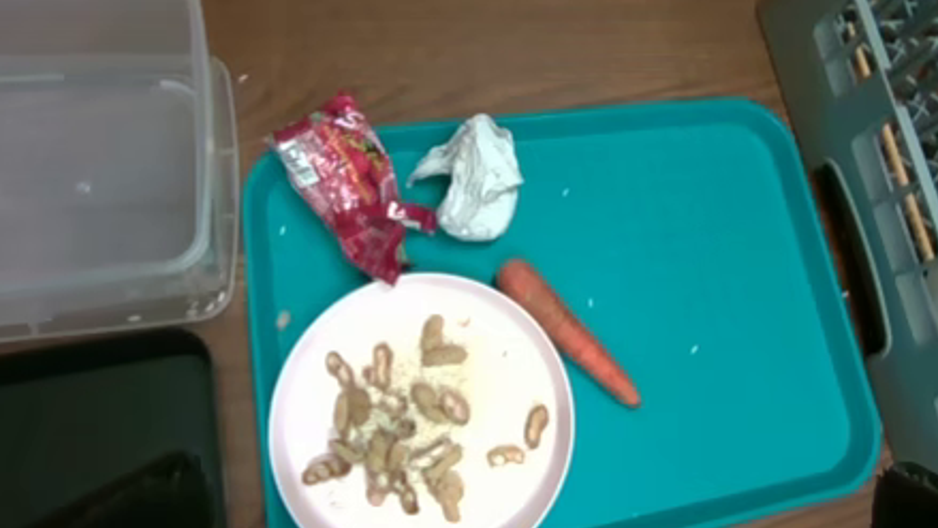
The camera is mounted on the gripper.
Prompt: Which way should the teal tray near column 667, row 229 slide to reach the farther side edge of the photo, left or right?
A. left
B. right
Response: A

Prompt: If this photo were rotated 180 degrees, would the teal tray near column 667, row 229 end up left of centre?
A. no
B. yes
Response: B

